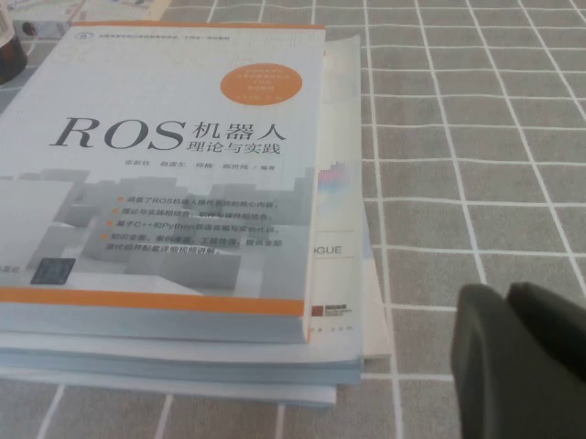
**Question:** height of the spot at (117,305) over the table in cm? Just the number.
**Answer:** 3.9

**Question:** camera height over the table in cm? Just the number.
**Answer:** 22.0

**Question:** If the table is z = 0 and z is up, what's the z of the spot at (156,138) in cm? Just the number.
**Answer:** 4.1

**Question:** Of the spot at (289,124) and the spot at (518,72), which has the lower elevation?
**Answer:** spot at (518,72)

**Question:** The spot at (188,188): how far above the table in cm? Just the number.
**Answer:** 4.0

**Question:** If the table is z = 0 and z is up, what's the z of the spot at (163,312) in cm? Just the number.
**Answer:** 3.9

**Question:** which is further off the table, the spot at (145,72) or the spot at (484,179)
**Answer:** spot at (145,72)

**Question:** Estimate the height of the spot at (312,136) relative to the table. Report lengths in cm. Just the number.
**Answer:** 4.1

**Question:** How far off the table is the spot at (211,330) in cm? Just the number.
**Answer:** 2.9

